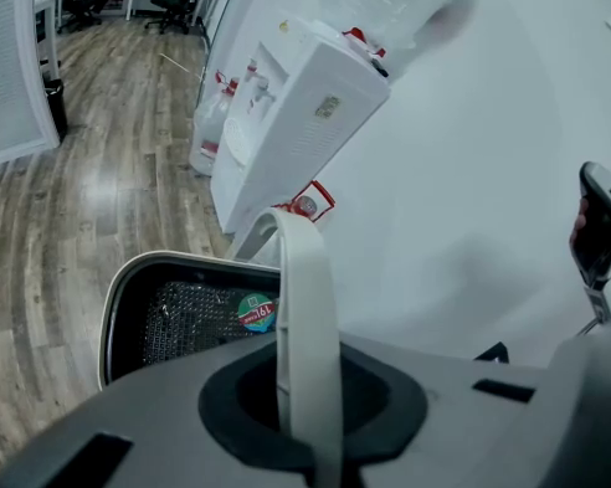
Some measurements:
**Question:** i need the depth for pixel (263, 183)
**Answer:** 611 millimetres

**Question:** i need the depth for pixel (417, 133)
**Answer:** 397 millimetres

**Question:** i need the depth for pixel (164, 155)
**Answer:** 837 millimetres

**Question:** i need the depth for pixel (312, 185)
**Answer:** 566 millimetres

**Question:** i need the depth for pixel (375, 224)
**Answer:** 561 millimetres

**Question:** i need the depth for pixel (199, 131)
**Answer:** 694 millimetres

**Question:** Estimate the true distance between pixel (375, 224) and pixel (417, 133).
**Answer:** 284 millimetres

